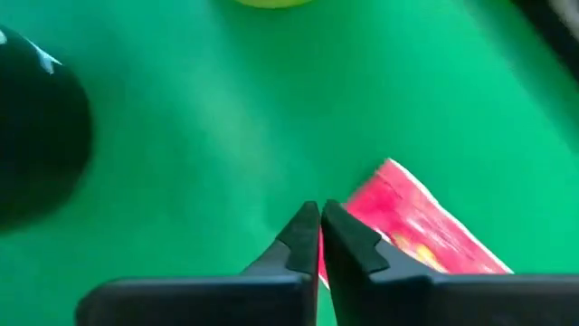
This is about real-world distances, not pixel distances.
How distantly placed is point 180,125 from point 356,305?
13.7 cm

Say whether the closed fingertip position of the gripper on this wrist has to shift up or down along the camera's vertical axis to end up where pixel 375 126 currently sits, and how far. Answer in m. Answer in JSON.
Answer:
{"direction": "up", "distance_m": 0.039}

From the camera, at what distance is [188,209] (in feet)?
0.54

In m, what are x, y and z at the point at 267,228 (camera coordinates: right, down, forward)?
(-0.015, 0.035, 0.160)

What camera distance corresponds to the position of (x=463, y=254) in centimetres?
14.6

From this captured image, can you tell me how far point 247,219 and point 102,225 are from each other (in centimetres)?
8.5

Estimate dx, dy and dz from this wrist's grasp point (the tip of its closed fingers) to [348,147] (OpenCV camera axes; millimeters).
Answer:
(18, -28, 47)

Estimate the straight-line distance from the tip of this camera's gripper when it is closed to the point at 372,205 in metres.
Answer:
0.05

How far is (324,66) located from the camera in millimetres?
158

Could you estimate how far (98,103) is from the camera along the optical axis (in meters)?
0.17

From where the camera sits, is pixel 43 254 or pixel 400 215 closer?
pixel 400 215

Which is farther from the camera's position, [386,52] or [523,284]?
[386,52]

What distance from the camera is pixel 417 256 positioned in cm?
14.7

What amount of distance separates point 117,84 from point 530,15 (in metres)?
0.22

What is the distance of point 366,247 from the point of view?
0.07 m

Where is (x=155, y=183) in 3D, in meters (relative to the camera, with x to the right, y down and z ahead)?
(-0.079, 0.010, 0.165)

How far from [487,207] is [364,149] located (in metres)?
0.07

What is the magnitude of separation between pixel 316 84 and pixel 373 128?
0.04 meters

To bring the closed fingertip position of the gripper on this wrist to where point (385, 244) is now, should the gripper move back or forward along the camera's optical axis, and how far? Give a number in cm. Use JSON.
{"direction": "back", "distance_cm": 3.8}

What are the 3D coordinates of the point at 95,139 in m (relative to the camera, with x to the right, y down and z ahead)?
(-0.115, -0.015, 0.168)

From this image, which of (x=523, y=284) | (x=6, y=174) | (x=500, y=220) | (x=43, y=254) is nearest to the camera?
(x=523, y=284)

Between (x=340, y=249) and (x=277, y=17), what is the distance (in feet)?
0.44

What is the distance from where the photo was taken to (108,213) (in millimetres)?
167

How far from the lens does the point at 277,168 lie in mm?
159

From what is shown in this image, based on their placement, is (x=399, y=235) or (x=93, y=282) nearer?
(x=399, y=235)

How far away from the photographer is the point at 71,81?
163 millimetres

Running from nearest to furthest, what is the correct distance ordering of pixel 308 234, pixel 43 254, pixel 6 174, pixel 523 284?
pixel 523 284
pixel 308 234
pixel 6 174
pixel 43 254
